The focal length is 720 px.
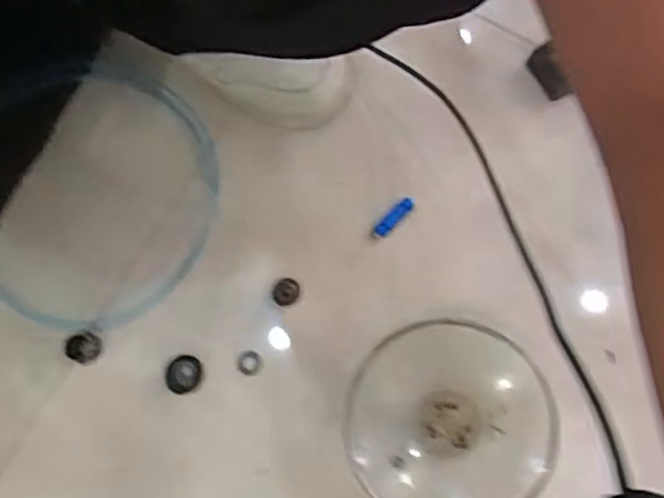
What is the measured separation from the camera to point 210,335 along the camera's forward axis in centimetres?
57.5

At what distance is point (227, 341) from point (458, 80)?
11.73 inches

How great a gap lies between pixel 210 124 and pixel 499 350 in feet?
1.001

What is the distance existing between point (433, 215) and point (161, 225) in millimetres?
226

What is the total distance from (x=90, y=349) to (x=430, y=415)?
26.8 centimetres

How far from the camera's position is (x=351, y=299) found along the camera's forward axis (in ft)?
1.891

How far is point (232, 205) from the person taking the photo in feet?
1.981

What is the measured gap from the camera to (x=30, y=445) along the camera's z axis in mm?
564

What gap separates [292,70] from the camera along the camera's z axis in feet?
1.848

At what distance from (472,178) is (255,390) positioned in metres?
0.245

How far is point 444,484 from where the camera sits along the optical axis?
20.44 inches

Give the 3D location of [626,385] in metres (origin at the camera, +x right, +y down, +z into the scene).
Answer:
(0.225, 0.104, 0.540)

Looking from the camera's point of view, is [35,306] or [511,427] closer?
[511,427]

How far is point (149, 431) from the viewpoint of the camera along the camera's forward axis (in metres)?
0.556

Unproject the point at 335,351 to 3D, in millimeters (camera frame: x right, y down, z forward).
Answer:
(3, 81, 565)

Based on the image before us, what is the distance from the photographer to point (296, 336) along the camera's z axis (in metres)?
0.572

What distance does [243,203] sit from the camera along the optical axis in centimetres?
60.3

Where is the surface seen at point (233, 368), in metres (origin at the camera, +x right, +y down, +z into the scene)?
(-0.078, 0.095, 0.568)

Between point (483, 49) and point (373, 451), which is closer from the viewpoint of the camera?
point (373, 451)

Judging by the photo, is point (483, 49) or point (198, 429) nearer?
point (198, 429)

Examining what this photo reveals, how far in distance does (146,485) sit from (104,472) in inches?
1.34
